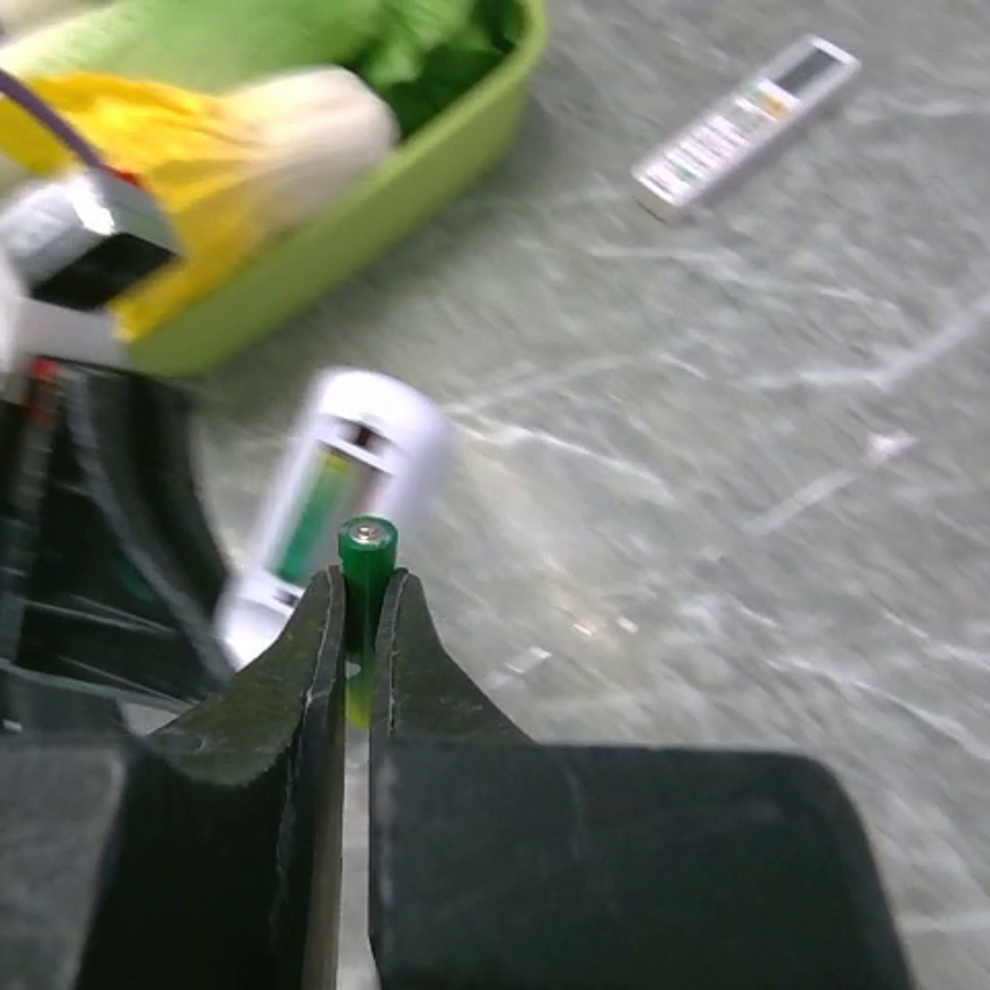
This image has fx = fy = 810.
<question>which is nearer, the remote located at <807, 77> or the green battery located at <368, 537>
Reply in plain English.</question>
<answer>It looks like the green battery is nearer.</answer>
